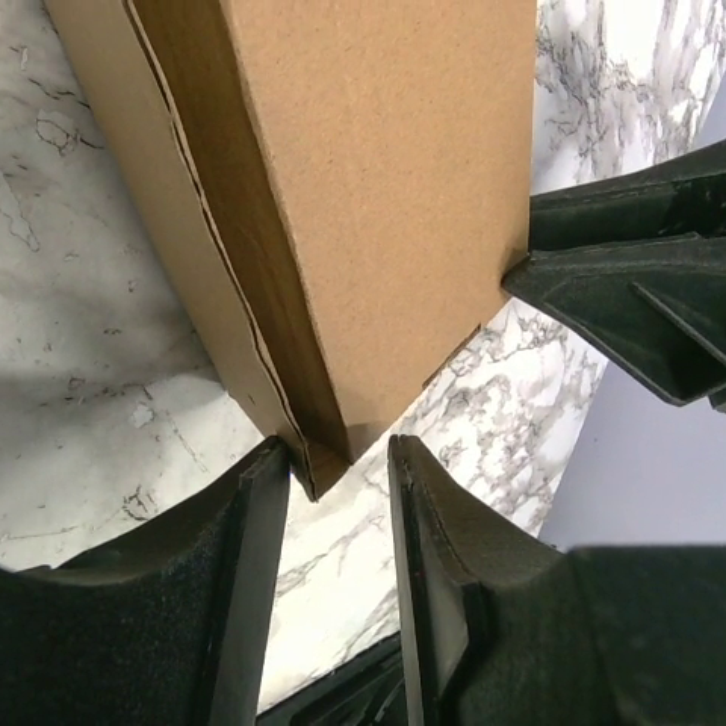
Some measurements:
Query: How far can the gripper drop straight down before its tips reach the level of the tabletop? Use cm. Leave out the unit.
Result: 4.8
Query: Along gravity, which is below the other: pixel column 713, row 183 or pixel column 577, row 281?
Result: pixel column 577, row 281
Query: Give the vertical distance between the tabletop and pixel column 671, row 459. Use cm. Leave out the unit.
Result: 7.9
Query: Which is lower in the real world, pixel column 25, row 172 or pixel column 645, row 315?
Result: pixel column 25, row 172
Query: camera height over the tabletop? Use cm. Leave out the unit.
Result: 12.7
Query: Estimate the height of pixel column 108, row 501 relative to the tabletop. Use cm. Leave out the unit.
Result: 0.0
